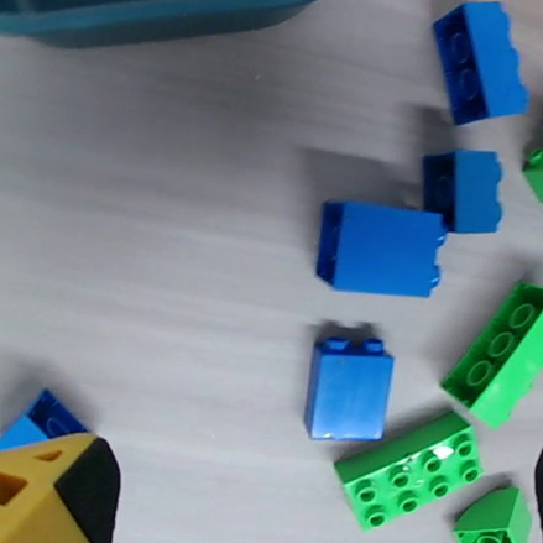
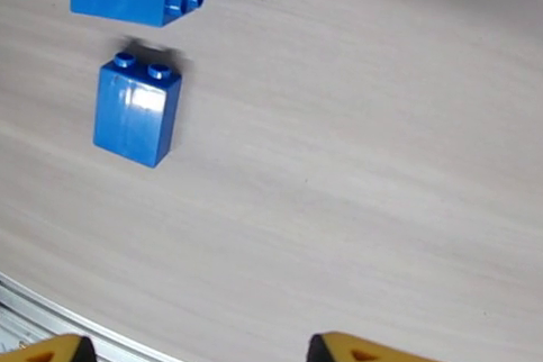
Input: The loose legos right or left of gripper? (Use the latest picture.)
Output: left
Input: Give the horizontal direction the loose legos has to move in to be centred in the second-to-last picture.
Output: left
